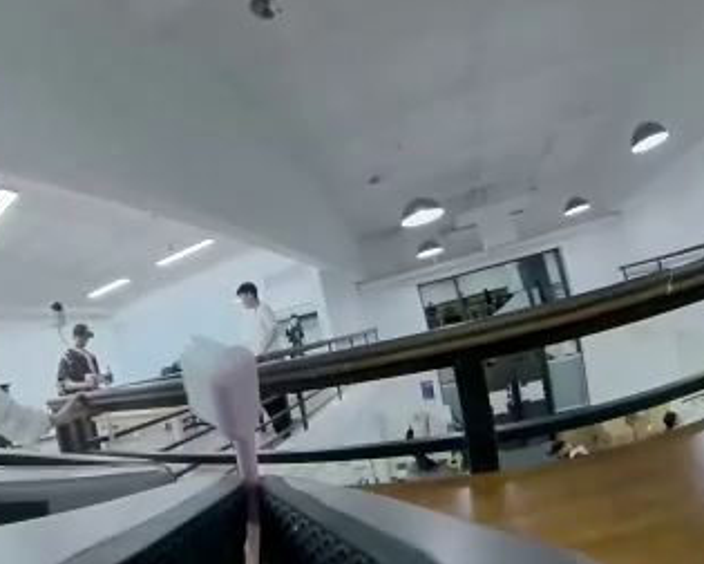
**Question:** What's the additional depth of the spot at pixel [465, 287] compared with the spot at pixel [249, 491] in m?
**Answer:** 6.87 metres

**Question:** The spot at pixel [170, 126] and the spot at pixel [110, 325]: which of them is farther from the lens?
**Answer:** The spot at pixel [110, 325]

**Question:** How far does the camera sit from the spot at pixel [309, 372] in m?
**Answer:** 0.73 metres

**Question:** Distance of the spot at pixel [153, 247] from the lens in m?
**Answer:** 5.05 metres

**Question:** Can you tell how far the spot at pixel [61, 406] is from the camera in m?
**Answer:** 0.88 metres

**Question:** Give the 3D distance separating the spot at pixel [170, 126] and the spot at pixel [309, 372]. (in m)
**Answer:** 2.26 metres

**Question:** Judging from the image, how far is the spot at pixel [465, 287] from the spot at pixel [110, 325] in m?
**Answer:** 7.13 metres

